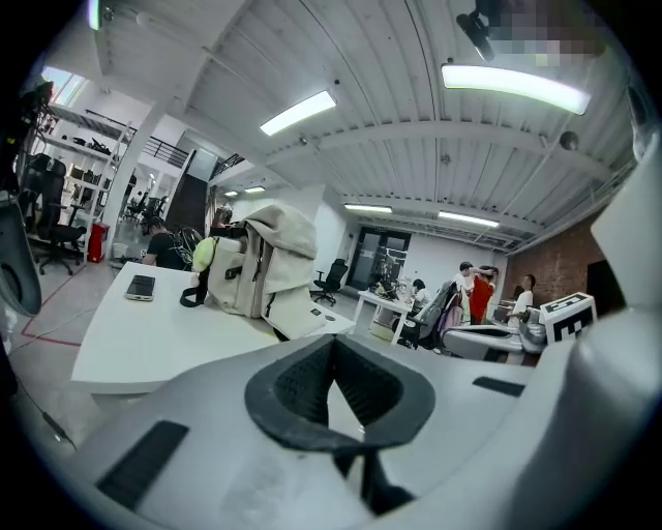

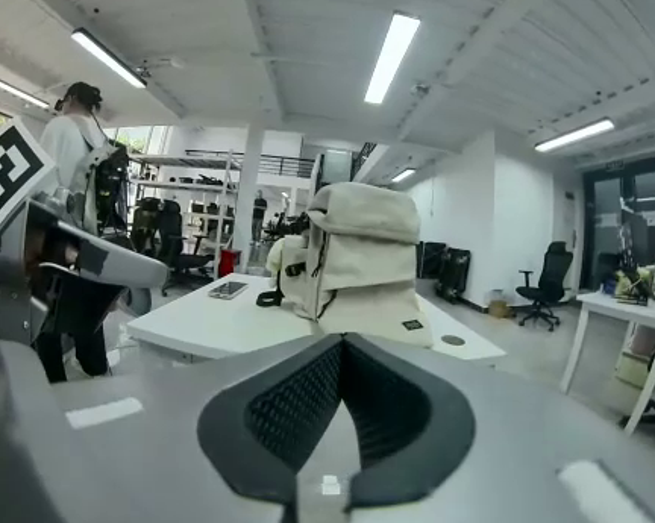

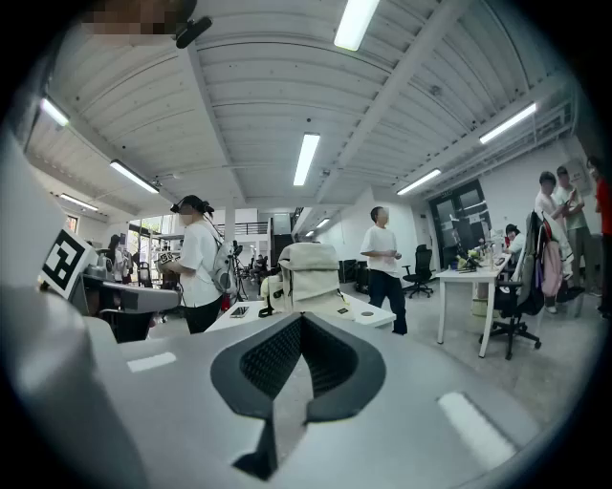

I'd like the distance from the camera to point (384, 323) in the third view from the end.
2.36 metres
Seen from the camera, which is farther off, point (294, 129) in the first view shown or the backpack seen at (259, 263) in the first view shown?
Point (294, 129) in the first view shown
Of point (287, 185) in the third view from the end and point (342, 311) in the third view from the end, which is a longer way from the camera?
Point (287, 185) in the third view from the end
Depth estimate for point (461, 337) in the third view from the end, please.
0.15 metres
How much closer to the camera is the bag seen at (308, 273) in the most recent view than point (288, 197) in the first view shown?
3.45 metres
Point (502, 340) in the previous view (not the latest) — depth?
1.99 metres
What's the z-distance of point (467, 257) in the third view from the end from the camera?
3.66 metres
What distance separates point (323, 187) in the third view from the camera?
3.34 metres
